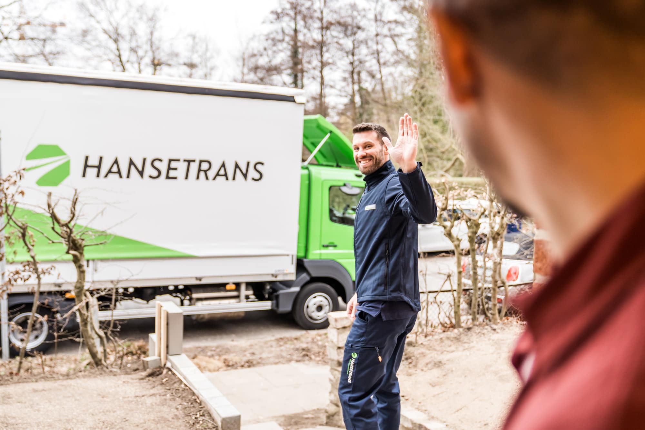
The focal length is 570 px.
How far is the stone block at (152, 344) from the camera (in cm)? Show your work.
Endpoints: (152, 333), (151, 356)
True size ≈ 25.3 cm
Size in pixels = √((152 − 151)² + (356 − 333)²) = 23 px
Distance = focal length × true size / size in pixels = 570 × 25.3 / 23 = 627.0 cm
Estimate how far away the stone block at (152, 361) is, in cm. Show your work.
Endpoints: (142, 364), (160, 359)
True size ≈ 18.5 cm
Size in pixels = √((160 − 142)² + (364 − 359)²) = 19 px
Distance = focal length × true size / size in pixels = 570 × 18.5 / 19 = 555.0 cm
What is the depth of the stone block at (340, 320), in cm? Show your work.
Endpoints: (328, 320), (352, 320)
True size ≈ 21.2 cm
Size in pixels = 352 − 328 = 24 px
Distance = focal length × true size / size in pixels = 570 × 21.2 / 24 = 503.5 cm
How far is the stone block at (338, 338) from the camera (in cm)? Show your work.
Endpoints: (327, 331), (349, 331)
True size ≈ 19.3 cm
Size in pixels = 349 − 327 = 22 px
Distance = focal length × true size / size in pixels = 570 × 19.3 / 22 = 500.0 cm
